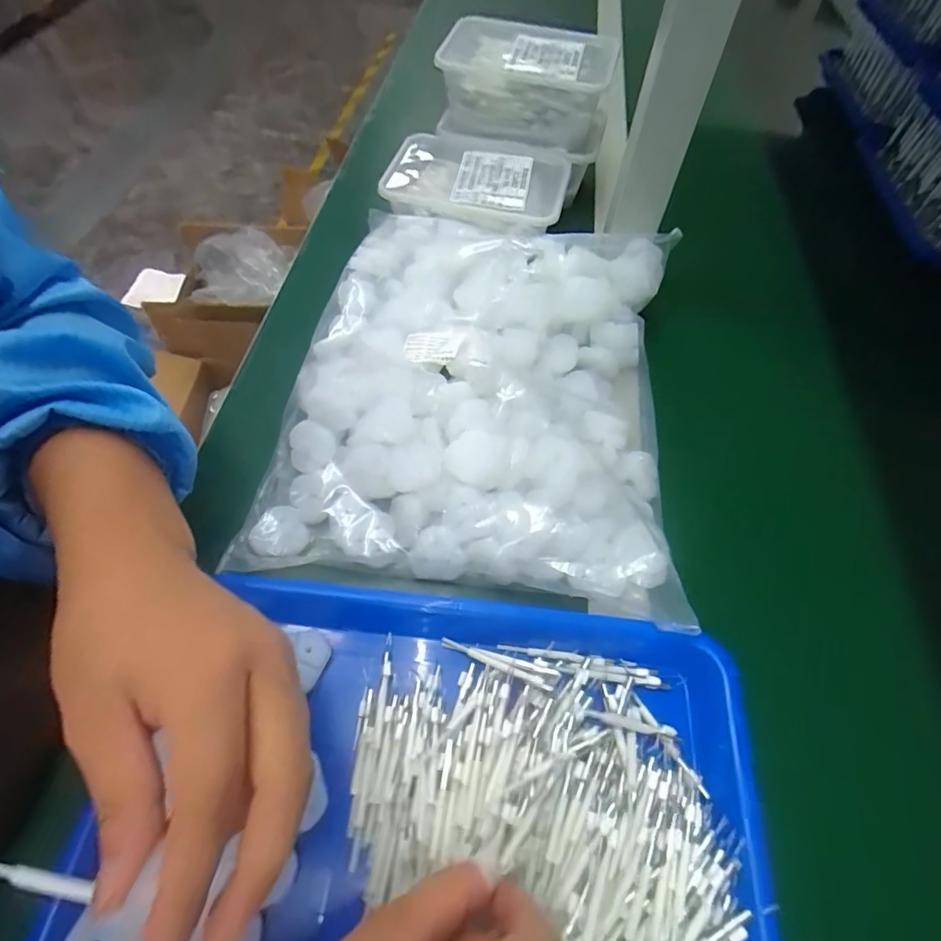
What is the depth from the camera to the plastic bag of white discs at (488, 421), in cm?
39.5
